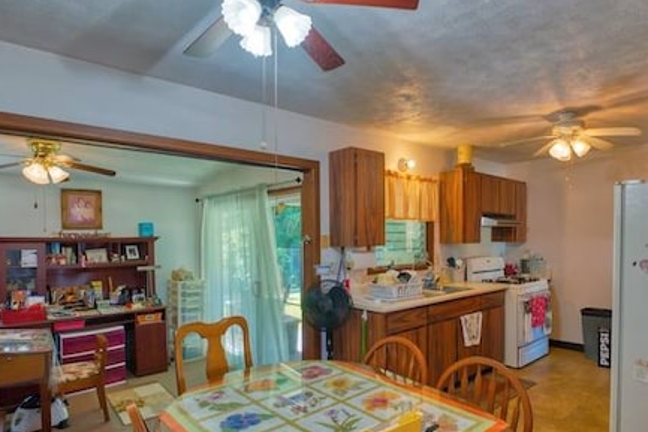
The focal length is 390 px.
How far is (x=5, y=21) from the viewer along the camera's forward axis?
6.74 feet

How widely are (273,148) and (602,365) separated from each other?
13.1 feet

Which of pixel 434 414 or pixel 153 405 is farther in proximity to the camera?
pixel 153 405

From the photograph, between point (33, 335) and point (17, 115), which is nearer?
point (17, 115)

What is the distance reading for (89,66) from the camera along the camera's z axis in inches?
97.1

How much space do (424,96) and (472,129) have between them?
1.01 meters

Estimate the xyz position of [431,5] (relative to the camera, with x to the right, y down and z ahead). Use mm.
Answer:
(473, -896, 1691)

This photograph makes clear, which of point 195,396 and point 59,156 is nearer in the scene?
point 195,396

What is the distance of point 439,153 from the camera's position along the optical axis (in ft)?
14.2

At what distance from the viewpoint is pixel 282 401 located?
5.53 ft

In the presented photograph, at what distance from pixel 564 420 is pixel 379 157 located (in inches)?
101

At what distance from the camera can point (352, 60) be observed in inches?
88.4

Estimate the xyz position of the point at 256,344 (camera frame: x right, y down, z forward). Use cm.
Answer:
(-69, 139, 427)

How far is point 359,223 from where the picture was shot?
127 inches

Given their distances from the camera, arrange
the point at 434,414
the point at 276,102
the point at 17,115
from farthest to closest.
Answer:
1. the point at 276,102
2. the point at 17,115
3. the point at 434,414

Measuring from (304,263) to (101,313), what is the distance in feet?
8.48

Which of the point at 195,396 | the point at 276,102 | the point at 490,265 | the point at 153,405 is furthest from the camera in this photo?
the point at 490,265

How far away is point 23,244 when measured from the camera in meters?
4.52

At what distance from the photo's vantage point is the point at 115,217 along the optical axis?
17.3 ft

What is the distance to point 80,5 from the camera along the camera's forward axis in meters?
1.88

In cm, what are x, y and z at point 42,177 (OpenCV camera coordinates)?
(-236, -31, 375)

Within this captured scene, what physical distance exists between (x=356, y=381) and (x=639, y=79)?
2532mm

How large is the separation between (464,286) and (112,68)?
349cm
